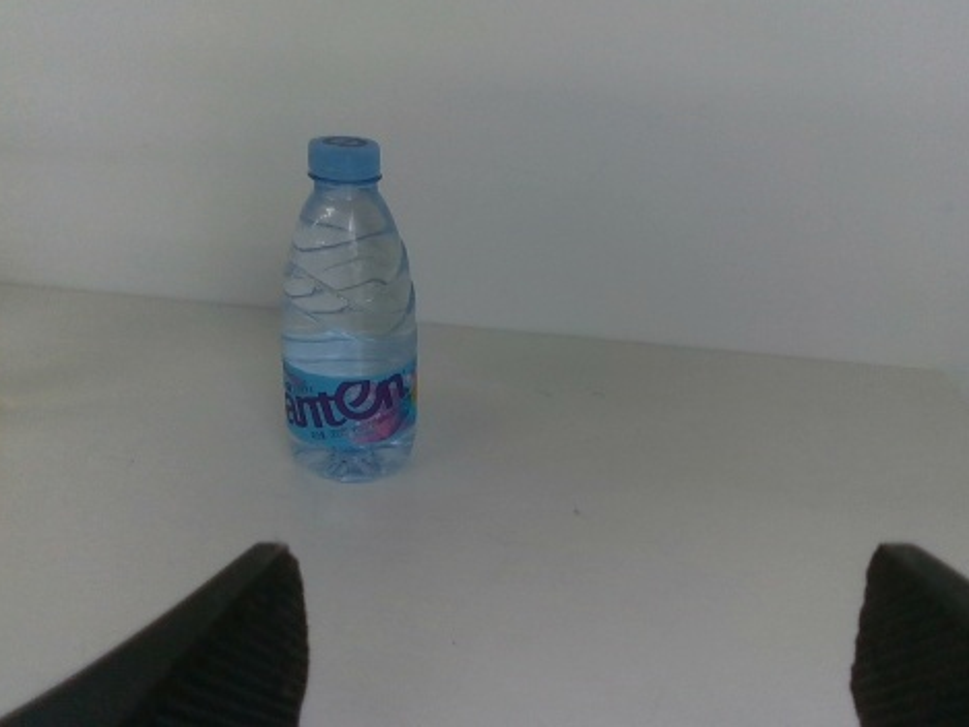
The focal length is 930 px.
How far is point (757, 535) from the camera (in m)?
0.460
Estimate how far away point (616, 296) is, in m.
0.658
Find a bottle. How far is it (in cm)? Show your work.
Location: (348, 302)
Opposite edges: (349, 137), (349, 480)
Span in the image = 480 - 137 = 343 px
Real span ≈ 17.1 cm
Depth = focal length × real span / span in the image = 930 × 17.1 / 343 = 46.4 cm
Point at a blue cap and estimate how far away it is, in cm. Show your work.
Location: (344, 155)
Opposite edges: (308, 160), (379, 160)
Span in the image = 379 - 308 = 71 px
Real span ≈ 3.2 cm
Depth = focal length × real span / span in the image = 930 × 3.2 / 71 = 41.9 cm
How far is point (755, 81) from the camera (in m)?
0.587
